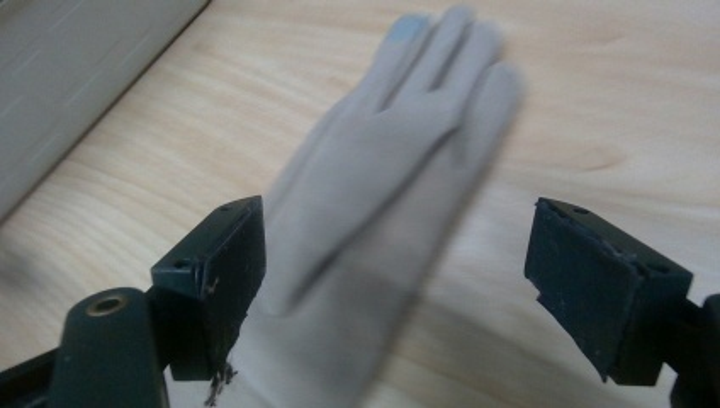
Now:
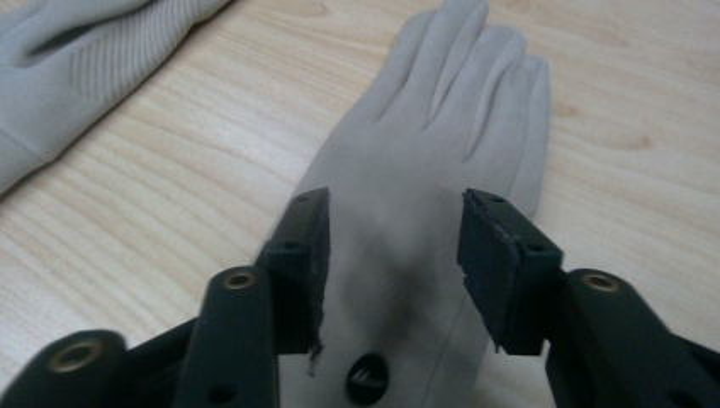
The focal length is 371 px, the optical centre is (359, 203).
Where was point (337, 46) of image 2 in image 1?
[658, 217]
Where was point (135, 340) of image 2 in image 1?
out of view
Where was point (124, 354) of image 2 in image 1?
on the gripper
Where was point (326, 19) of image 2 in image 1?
[622, 171]
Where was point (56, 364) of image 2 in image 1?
on the gripper
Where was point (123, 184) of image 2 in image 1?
out of view
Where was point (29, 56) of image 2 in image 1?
[288, 296]
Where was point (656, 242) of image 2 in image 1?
out of view
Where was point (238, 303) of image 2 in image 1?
on the gripper
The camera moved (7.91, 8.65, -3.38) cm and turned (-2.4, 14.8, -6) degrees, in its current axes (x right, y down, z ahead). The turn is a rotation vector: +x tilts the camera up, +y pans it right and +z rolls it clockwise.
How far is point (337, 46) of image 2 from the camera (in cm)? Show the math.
Same point in image 1: (658, 217)
Lens distortion: small
Corrected for the turn = (658, 217) rotated by (2.4, -14.8, 6) degrees = (523, 222)
Parallax in x = 523 - 337 = 186 px
Pixels from centre = 523 - 359 = 164 px
Depth = (focal length * move right - pixels from centre * move ahead) / parallax = (371 * 7.91 - 164 * (-3.38)) / 186 = (2934.61 - (-554.32)) / 186 = 3488.93 / 186 = 18.8 cm
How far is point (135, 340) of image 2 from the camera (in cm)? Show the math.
Same point in image 1: out of view, so can't triangulate
Depth: about 12.4 cm
